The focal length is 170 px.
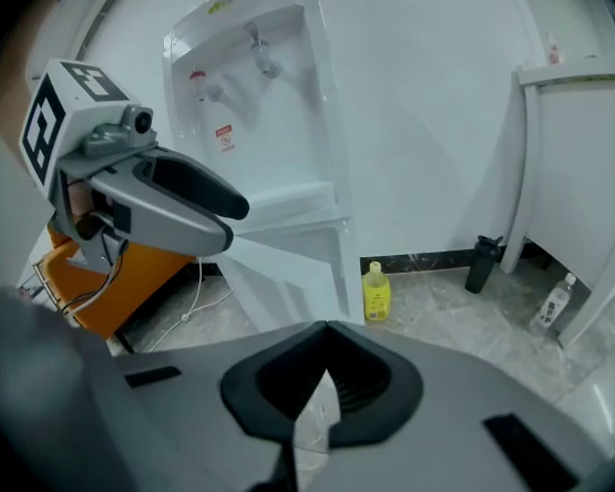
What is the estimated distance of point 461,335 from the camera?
35.2cm

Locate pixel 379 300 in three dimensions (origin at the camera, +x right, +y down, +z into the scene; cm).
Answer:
(20.4, 16.0, 44.0)

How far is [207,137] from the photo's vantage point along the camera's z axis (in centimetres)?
25.3

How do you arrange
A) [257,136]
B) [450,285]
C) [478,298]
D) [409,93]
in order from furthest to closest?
[450,285] → [478,298] → [409,93] → [257,136]

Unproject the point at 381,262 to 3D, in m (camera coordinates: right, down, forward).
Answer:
(0.305, 0.068, 0.646)

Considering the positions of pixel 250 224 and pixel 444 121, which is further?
pixel 444 121

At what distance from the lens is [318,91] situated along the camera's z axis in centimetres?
18.0

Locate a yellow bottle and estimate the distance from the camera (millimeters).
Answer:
[377, 291], 434 millimeters

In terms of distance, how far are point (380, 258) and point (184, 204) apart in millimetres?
669

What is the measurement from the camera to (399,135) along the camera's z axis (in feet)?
1.344

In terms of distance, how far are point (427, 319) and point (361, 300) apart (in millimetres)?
275

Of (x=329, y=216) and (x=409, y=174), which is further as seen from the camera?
(x=409, y=174)

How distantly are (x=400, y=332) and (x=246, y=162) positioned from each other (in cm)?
59.8

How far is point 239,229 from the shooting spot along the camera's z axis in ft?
0.962

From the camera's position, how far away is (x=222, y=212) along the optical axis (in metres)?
0.149

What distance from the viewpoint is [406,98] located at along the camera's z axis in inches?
13.42

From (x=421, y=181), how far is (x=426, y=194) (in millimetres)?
51

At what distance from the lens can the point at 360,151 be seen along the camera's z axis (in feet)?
1.534
